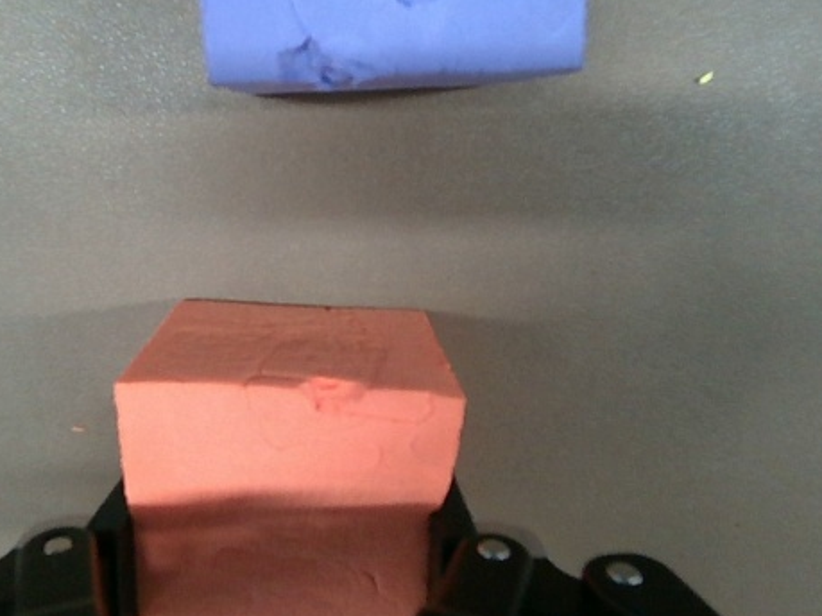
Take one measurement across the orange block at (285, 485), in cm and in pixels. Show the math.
Physical size ≈ 5.9 cm
Edges: (126, 485), (448, 485)
Size in the image = 448 - 126 = 322 px
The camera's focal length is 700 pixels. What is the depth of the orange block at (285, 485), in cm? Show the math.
Distance from the camera = focal length × physical size / size in the image = 700 × 5.9 / 322 = 12.8 cm
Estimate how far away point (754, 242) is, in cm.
17.7
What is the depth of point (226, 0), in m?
0.110
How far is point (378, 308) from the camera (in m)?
0.180
